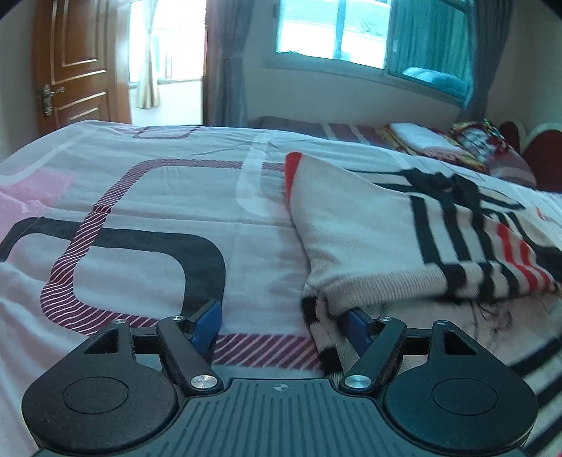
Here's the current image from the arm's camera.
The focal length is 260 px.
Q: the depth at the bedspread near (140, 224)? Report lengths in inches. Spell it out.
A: Eight inches.
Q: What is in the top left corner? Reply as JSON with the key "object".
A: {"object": "wooden door"}
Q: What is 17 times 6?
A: 17 times 6 is 102.
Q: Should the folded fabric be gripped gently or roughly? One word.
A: Gently
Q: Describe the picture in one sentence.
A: A black two-fingered gripper is at a folded piece of pale fabric with dark stripes on a bed, in a room with a window, curtains and a door.
